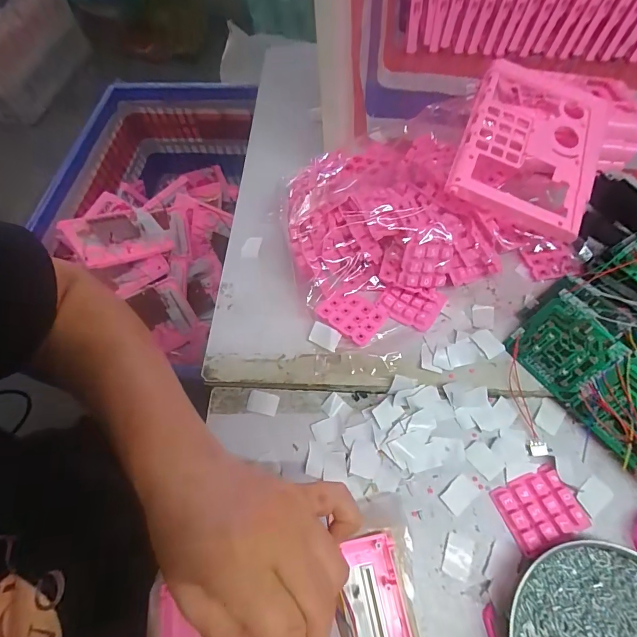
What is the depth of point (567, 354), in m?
0.336
